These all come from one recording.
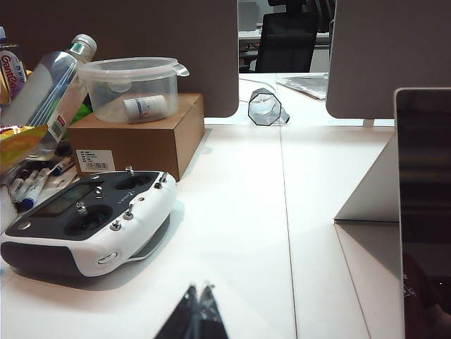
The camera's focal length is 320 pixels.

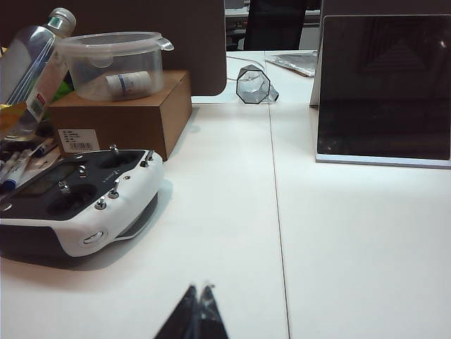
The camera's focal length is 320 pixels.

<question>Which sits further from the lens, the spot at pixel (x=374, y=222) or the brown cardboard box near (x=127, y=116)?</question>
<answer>the brown cardboard box near (x=127, y=116)</answer>
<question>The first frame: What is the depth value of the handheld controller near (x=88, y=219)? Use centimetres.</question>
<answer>about 34.2 centimeters</answer>
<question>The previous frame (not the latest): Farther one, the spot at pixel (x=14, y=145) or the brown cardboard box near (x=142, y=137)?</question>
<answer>the brown cardboard box near (x=142, y=137)</answer>
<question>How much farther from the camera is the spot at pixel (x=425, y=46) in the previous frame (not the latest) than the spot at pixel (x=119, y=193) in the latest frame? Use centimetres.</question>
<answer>30.8 centimeters</answer>
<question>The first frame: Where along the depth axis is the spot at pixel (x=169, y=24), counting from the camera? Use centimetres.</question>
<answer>about 63.5 centimeters</answer>
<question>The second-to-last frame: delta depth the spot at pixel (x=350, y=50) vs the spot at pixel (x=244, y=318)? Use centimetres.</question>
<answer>about 35.9 centimeters</answer>
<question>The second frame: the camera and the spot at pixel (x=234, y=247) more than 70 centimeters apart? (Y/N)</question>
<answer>N</answer>
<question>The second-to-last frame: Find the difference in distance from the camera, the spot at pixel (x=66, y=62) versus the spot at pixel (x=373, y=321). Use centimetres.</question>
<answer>about 23.0 centimeters</answer>
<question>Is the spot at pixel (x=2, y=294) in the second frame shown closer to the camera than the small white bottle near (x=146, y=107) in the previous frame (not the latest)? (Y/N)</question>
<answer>Y</answer>
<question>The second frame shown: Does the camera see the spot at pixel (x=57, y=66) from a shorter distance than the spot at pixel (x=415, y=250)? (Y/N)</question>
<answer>N</answer>
